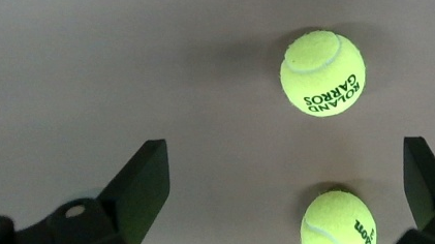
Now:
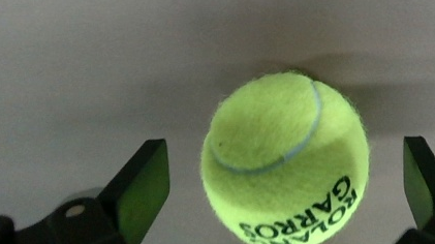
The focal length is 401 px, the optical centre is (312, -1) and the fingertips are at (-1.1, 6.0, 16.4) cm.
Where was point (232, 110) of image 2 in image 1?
[297, 46]
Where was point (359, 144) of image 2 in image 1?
[360, 62]
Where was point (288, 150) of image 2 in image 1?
[326, 61]
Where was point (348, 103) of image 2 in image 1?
[354, 44]
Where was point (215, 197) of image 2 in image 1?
[291, 87]
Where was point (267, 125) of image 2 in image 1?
[315, 51]
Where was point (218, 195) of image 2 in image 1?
[293, 85]
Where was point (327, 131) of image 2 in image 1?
[343, 54]
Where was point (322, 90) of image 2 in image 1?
[340, 37]
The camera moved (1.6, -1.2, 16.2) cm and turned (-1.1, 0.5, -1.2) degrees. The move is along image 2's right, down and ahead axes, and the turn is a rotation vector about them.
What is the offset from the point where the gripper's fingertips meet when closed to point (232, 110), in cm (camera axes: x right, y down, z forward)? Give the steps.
Match in image 1: (297, 46)
Lens distortion: small
Without the rotation = (297, 46) rotated by (1.1, -0.5, 1.2) degrees = (293, 38)
Parallax in y = 38 - 110 = -72 px
Pixels from centre = 38 - (-1) = 39 px
Depth = (focal length · move down - pixels from centre · move ahead) / parallax = (401 · (-1.2) - 39 · 16.2) / (-72) = (-481.2 - 631.8) / (-72) = -1113 / (-72) = 15.5 cm
Right of the camera = (x - centre x) · depth / focal length = (232 - 312) · 15.5 / 401 = -3.1 cm
Down from the camera = (y - centre y) · depth / focal length = (110 - (-1)) · 15.5 / 401 = 4.3 cm
From the fingertips = (right, down, depth) - fingertips = (-3.1, 4.3, 15.5) - (-1.1, 6.0, 16.4) = (-2.0, -1.7, -0.9) cm
Would the fingertips close on that exact spot? no
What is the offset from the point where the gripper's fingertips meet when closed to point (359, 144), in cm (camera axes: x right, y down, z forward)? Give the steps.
Match in image 1: (360, 62)
Lens distortion: small
Without the rotation = (360, 62) rotated by (1.1, -0.5, 1.2) degrees = (355, 55)
Parallax in y = 55 - 144 = -89 px
Pixels from centre = 55 - (-1) = 56 px
Depth = (focal length · move down - pixels from centre · move ahead) / parallax = (401 · (-1.2) - 56 · 16.2) / (-89) = (-481.2 - 907.2) / (-89) = -1388.4 / (-89) = 15.6 cm
Right of the camera = (x - centre x) · depth / focal length = (359 - 312) · 15.6 / 401 = 1.8 cm
Down from the camera = (y - centre y) · depth / focal length = (144 - (-1)) · 15.6 / 401 = 5.6 cm
From the fingertips = (right, down, depth) - fingertips = (1.8, 5.6, 15.6) - (-1.1, 6.0, 16.4) = (2.9, -0.4, -0.8) cm
Would the fingertips close on that exact spot? maybe
